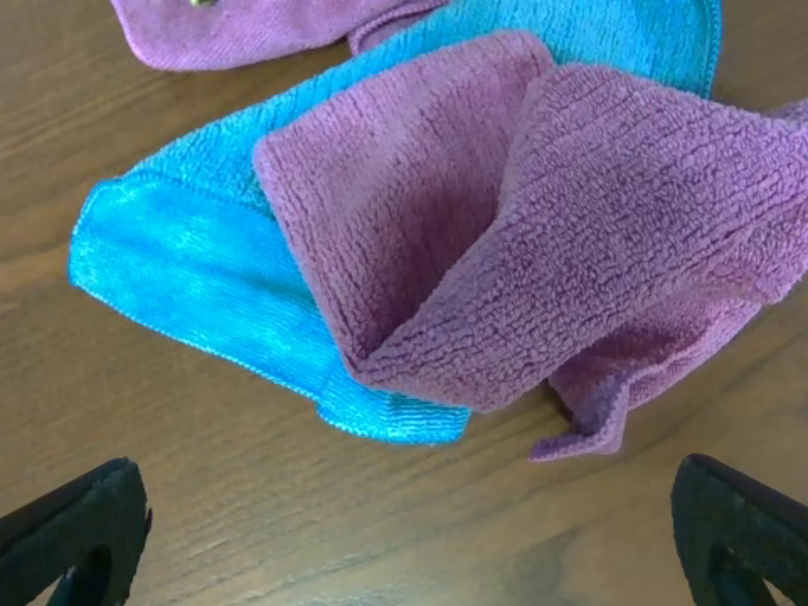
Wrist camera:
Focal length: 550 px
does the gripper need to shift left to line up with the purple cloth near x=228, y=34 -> yep
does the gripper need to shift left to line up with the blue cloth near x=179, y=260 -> yep
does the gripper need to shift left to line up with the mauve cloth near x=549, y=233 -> nope
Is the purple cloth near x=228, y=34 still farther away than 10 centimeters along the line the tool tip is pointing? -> yep
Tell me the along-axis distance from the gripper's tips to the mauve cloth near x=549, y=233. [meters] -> 0.071 meters forward.
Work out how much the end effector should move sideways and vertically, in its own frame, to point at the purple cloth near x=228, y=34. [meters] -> Go 0.080 meters left and 0.079 meters up.
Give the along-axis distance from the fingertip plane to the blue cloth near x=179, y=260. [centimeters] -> I'd say 15.3 centimeters.
